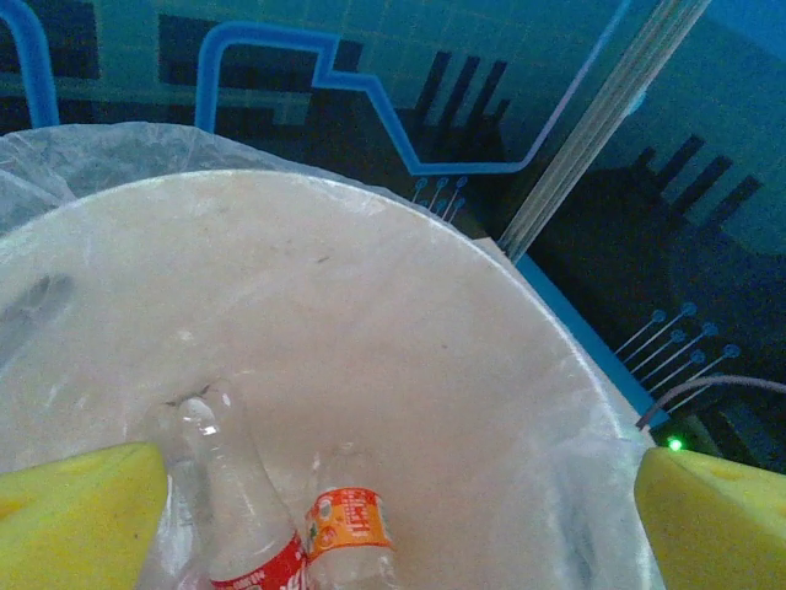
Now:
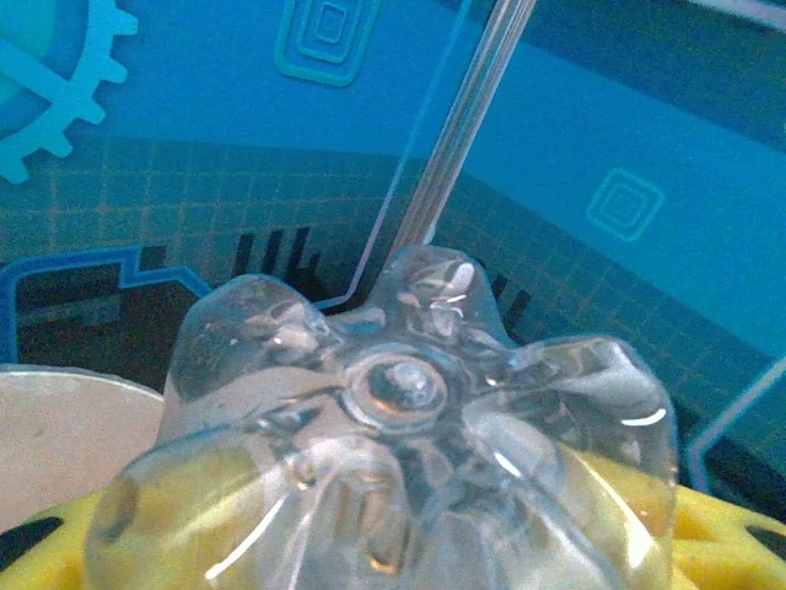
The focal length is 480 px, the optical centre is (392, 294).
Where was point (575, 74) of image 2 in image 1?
out of view
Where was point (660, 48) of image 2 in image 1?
out of view
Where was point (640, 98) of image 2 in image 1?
out of view
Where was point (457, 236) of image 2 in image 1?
[673, 104]
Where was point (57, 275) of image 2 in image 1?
[259, 52]
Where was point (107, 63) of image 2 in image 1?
out of view
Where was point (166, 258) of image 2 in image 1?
[360, 61]
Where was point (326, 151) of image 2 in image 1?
out of view
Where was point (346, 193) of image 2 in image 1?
[558, 25]
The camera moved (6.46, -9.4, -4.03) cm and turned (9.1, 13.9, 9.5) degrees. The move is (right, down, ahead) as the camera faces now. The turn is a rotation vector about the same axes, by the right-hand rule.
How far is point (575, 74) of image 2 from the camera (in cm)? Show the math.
Match in image 1: out of view, so can't triangulate
Estimated depth ~ 60.7 cm
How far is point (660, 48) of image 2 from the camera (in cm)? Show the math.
Match in image 1: out of view, so can't triangulate
Estimated depth ~ 54.5 cm
